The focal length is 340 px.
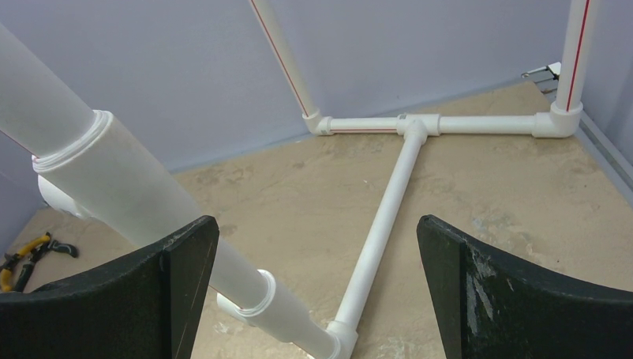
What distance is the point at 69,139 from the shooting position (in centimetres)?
12.0

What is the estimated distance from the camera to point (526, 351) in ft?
0.237

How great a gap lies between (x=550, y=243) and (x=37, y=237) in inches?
37.52

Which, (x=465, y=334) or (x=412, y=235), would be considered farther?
(x=412, y=235)

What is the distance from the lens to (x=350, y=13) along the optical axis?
528mm

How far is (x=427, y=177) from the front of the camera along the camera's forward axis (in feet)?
1.581

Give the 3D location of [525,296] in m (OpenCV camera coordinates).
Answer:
(0.045, 0.025, 0.072)

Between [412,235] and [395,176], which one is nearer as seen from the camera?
[412,235]

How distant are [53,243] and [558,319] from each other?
861 mm

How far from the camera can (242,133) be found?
699 millimetres

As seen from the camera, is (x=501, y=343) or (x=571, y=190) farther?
(x=571, y=190)

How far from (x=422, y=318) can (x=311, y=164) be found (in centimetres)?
31.7

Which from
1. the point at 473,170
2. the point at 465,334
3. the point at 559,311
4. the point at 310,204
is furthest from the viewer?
the point at 310,204

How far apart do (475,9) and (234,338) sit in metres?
0.575

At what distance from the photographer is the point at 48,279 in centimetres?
63.4

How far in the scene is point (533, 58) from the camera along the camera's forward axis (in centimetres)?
56.3

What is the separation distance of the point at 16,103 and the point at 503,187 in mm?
462

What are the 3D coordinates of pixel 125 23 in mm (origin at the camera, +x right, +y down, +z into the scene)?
(-308, -251, 554)

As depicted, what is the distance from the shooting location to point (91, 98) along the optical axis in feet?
2.146

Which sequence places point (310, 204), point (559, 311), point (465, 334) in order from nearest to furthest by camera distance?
1. point (559, 311)
2. point (465, 334)
3. point (310, 204)

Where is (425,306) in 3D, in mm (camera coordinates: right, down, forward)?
(117, 136, 364)

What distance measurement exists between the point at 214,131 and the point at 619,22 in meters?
0.650

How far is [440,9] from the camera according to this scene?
0.518 metres
